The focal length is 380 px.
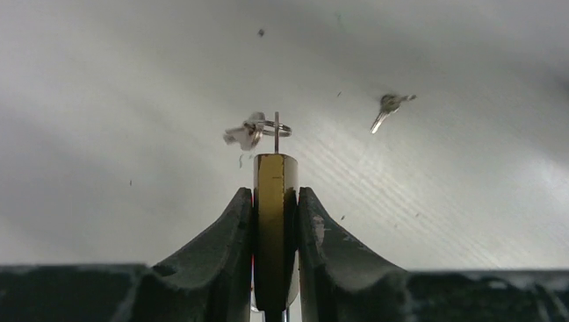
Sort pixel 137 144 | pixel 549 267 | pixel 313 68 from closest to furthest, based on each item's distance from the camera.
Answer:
pixel 137 144, pixel 313 68, pixel 549 267

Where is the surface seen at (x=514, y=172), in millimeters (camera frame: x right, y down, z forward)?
(201, 10, 332)

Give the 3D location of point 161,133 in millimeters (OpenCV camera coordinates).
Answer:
(-91, -20, 278)

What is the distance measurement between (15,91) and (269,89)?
17.9 cm

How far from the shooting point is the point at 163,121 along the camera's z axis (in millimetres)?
278

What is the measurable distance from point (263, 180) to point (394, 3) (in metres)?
0.246

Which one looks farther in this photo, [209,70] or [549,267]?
[549,267]

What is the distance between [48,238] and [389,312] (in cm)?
29.6

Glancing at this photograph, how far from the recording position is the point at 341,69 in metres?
0.301

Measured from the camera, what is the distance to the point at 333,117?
0.301 meters

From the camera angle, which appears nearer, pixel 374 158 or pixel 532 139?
pixel 374 158

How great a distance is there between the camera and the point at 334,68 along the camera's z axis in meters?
0.300

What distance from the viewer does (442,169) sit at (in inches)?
12.58

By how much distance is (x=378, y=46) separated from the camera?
0.306m

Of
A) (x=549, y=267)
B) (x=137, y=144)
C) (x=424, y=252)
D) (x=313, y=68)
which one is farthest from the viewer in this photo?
(x=549, y=267)

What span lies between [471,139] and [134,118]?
0.274m

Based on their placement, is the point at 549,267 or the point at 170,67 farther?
the point at 549,267

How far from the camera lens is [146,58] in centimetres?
27.5

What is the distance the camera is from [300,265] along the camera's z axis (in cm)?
7.8

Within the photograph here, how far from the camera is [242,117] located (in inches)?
11.36

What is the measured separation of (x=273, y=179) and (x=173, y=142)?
173mm

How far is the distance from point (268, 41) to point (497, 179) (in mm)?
228

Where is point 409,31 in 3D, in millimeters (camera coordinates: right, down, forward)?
(104, -108, 311)
